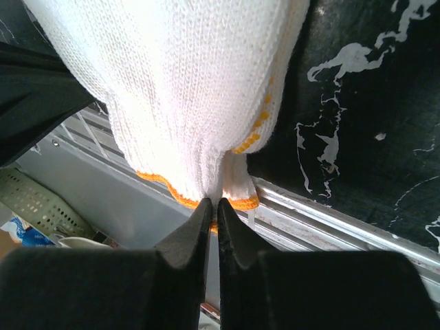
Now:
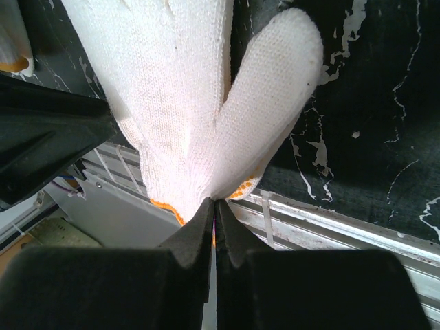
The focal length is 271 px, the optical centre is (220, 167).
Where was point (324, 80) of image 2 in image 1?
[359, 67]
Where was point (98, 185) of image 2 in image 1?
[54, 143]
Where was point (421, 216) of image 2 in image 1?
[428, 226]
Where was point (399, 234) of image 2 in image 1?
[394, 235]
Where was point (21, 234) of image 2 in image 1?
out of view
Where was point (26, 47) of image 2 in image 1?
out of view
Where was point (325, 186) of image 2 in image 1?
[326, 183]
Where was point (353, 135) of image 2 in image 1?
[377, 137]
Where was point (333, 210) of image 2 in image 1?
[329, 206]
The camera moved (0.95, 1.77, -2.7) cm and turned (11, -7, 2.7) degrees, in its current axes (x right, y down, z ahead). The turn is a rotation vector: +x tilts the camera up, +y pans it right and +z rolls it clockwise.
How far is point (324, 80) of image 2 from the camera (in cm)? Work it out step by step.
In image 1: (359, 67)
Lens distortion: small
Without the rotation = (359, 67) rotated by (-11, 7, -2.7) degrees = (391, 111)
Shift in x = 391 - 324 = 67 px
Pixels from centre = 391 - 220 = 171 px
Depth = (focal length * move right - pixels from centre * move ahead) / shift = (271 * 0.95 - 171 * (-2.7)) / 67 = (257.45 - (-461.7)) / 67 = 719.15 / 67 = 10.7 cm
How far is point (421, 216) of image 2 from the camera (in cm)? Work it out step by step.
In image 1: (428, 226)
Lens distortion: small
Without the rotation = (428, 226) rotated by (-11, 7, -2.7) degrees = (508, 282)
Shift in x = 508 - 421 = 87 px
Pixels from centre = 508 - 220 = 288 px
Depth = (focal length * move right - pixels from centre * move ahead) / shift = (271 * 0.95 - 288 * (-2.7)) / 87 = (257.45 - (-777.6)) / 87 = 1035.05 / 87 = 11.9 cm
